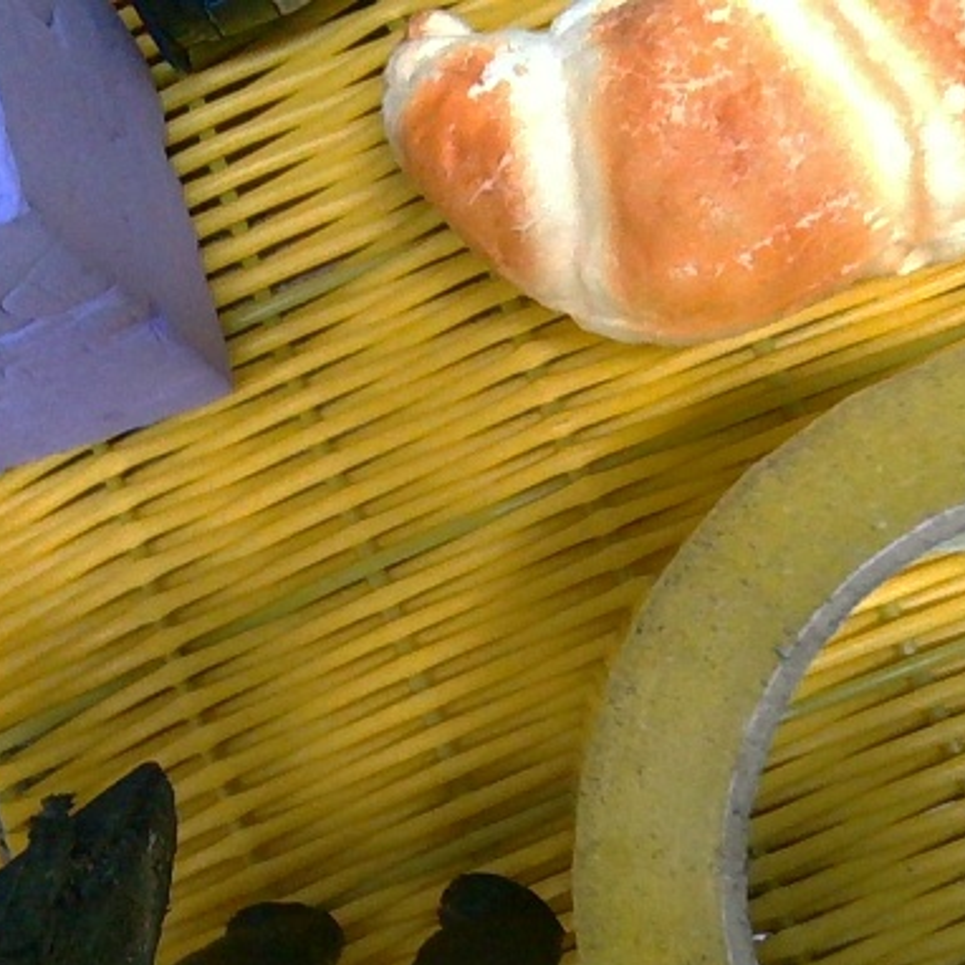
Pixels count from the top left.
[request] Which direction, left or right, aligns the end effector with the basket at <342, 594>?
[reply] Left
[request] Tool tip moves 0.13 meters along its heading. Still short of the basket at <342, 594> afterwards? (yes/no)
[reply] No
